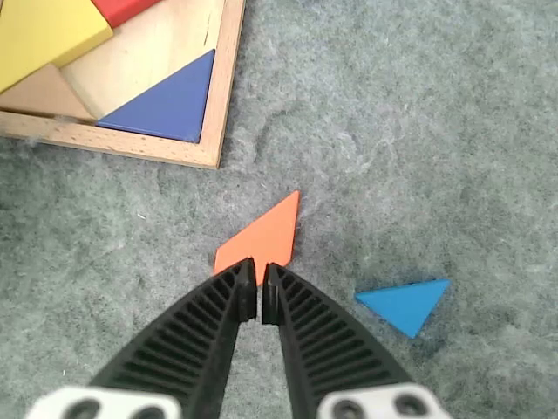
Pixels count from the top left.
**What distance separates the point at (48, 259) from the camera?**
Roughly 18.3 cm from the viewpoint.

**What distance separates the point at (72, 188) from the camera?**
Roughly 18.8 cm from the viewpoint.

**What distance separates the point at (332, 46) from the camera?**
Roughly 21.1 cm from the viewpoint.

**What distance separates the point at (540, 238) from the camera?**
Roughly 21.0 cm from the viewpoint.

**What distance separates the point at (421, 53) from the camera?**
Roughly 21.5 cm from the viewpoint.

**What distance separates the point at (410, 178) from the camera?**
Roughly 20.6 cm from the viewpoint.

